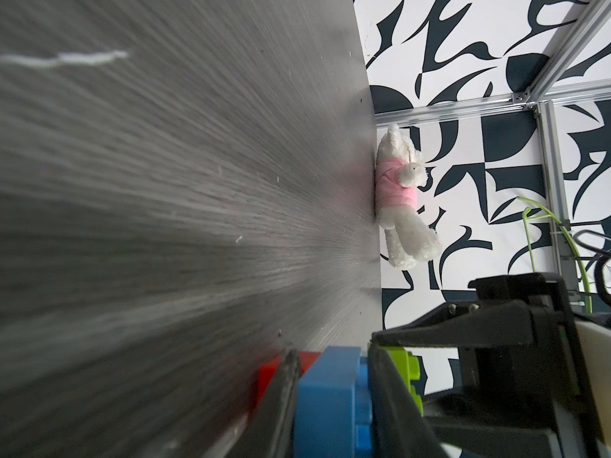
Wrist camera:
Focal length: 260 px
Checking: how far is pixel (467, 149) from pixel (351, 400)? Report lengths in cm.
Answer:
around 77 cm
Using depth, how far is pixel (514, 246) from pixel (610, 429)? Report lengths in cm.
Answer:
around 64 cm
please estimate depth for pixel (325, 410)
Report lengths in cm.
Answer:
around 6 cm
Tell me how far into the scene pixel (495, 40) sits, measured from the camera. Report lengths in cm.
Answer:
around 47 cm
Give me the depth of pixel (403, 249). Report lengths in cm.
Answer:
around 49 cm
